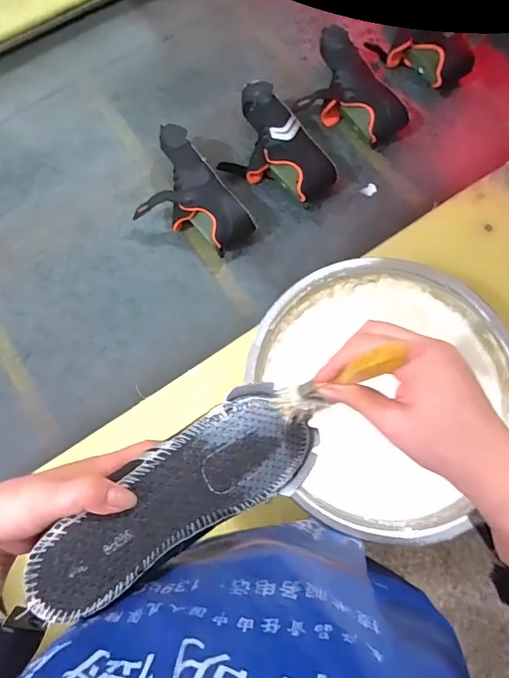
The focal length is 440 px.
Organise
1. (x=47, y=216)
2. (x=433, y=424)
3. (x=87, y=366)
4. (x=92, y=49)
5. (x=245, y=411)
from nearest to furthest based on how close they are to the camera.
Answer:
(x=433, y=424)
(x=245, y=411)
(x=87, y=366)
(x=47, y=216)
(x=92, y=49)

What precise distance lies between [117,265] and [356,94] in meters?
0.52

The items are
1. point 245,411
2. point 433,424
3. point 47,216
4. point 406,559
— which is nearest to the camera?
point 433,424

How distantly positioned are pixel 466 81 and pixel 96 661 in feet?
3.42

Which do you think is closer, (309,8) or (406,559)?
(309,8)

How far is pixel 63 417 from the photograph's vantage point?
648 millimetres

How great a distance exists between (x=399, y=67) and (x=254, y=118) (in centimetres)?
34.0

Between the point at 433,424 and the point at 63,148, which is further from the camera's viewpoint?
the point at 63,148

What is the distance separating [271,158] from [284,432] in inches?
21.21

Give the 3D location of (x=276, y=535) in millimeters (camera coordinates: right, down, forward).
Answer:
(20, 186, 413)

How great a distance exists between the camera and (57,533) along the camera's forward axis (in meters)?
0.29

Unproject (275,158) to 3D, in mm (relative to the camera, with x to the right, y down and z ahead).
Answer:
(35, -307, 739)

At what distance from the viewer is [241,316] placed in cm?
70.6

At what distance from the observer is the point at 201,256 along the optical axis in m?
0.74

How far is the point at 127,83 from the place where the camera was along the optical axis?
33.01 inches

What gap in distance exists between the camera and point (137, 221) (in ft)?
2.48

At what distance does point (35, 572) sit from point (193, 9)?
1.06m

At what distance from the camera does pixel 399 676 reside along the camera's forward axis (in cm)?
22.0

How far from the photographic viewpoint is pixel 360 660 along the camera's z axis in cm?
21.6

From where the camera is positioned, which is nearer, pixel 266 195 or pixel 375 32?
pixel 266 195

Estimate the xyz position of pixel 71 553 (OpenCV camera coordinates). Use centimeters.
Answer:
(-11.9, 14.0, 28.4)

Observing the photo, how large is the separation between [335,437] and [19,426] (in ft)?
1.83

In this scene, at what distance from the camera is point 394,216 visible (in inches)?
30.01
